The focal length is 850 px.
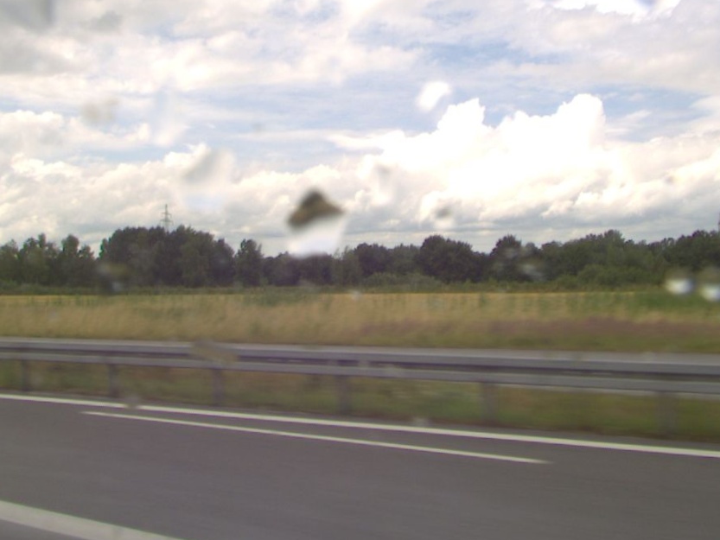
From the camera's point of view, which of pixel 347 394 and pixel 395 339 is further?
pixel 395 339

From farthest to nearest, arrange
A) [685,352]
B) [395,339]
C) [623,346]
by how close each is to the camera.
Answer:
[395,339]
[623,346]
[685,352]

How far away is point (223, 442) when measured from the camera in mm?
8629

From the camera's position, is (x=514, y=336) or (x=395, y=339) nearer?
(x=514, y=336)

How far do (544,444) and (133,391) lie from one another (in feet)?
23.2

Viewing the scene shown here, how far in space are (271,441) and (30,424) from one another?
3158mm

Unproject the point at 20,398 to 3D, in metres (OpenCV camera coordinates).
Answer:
(-5.05, 1.83, 12.26)

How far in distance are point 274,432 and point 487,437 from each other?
7.61 ft

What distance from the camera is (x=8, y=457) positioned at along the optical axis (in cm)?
769

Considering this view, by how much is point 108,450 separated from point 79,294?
140 feet

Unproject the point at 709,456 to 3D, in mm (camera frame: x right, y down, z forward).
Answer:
(3324, 1717, 8323)

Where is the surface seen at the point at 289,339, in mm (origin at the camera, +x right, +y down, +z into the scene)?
(-1995, 1864, 23731)

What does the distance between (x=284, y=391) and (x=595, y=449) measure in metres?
6.35

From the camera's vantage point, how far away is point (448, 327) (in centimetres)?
2409

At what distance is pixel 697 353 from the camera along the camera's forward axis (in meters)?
18.2

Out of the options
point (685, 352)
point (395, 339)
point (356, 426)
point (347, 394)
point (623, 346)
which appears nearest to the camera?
point (356, 426)

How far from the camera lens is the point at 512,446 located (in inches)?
342

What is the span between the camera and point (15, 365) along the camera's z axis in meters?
14.9

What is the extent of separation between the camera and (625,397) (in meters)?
11.4

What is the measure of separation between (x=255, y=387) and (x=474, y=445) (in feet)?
23.5

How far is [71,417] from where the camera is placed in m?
10.3

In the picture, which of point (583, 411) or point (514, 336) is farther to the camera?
point (514, 336)

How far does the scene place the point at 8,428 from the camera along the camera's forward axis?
931 centimetres
